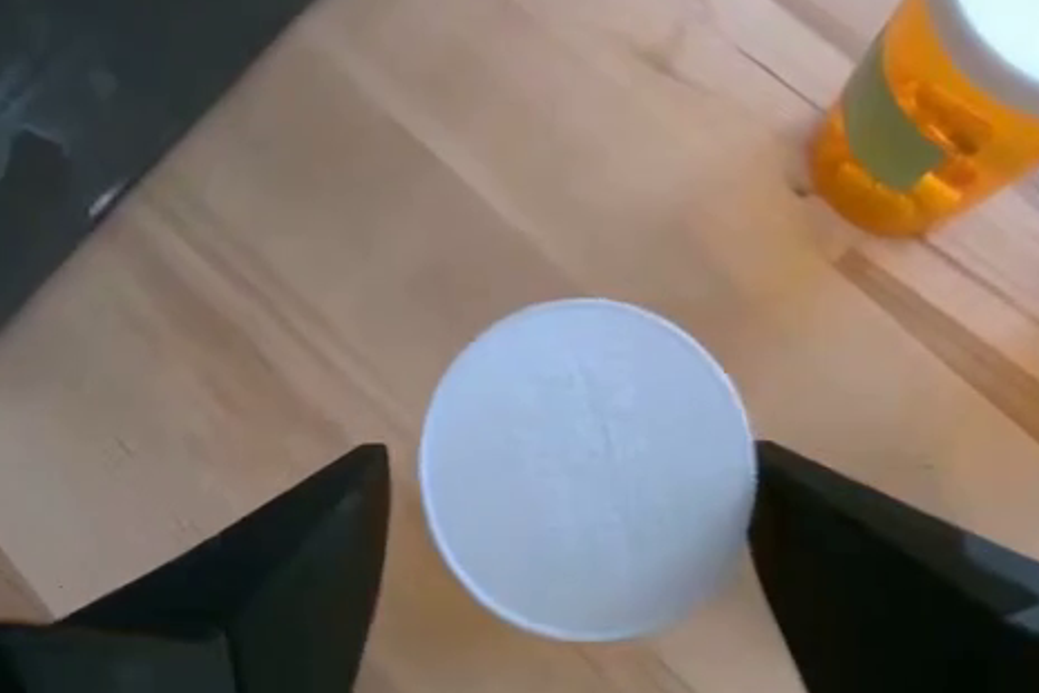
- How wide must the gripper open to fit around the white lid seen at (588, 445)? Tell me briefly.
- Around 1.7in across.
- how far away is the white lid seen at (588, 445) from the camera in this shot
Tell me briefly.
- About 3.8in.
